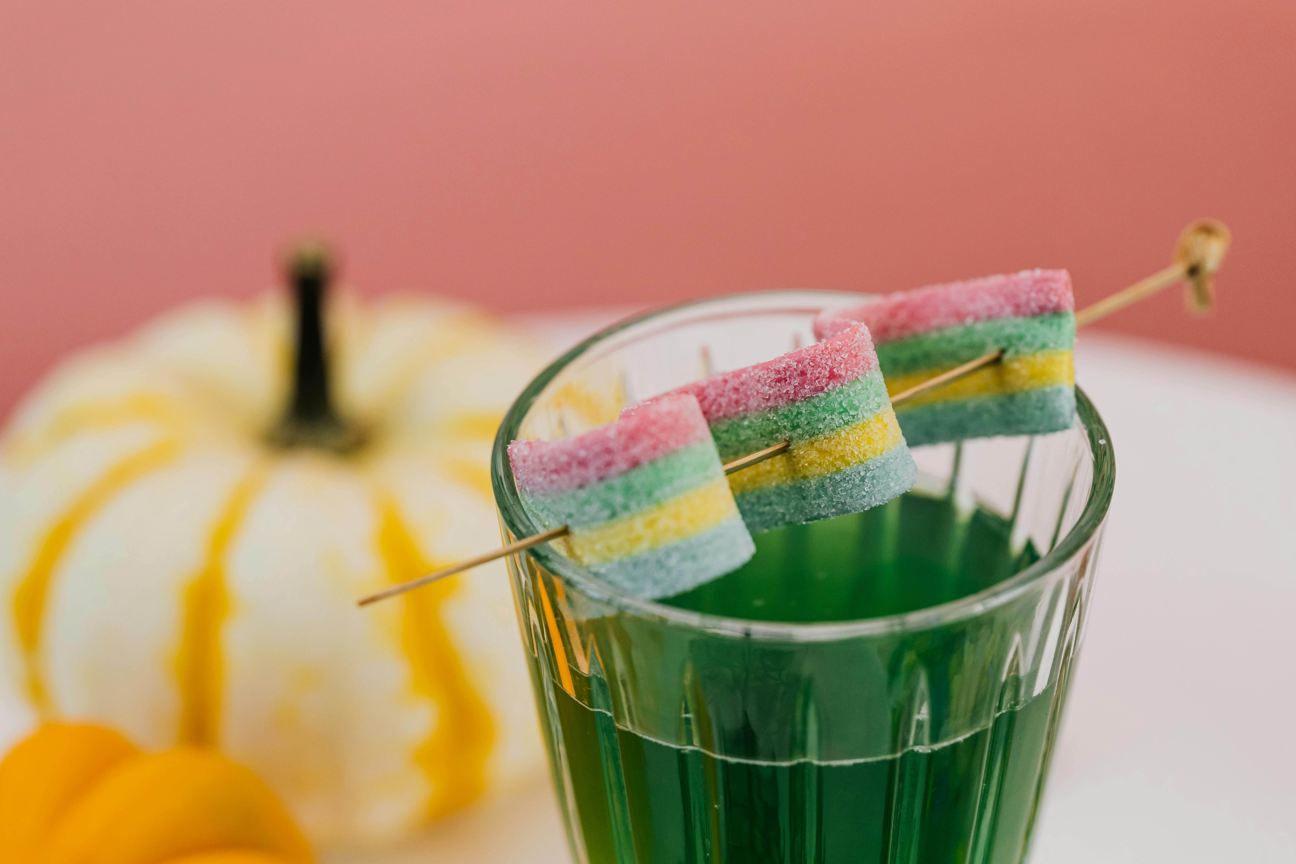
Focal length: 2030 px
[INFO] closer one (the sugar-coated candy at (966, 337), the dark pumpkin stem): The sugar-coated candy
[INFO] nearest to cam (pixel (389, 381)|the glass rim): The glass rim
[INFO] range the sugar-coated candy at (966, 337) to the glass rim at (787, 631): 2 inches
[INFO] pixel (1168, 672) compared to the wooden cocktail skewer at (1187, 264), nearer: The wooden cocktail skewer at (1187, 264)
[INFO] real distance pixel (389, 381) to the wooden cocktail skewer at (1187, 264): 7 inches
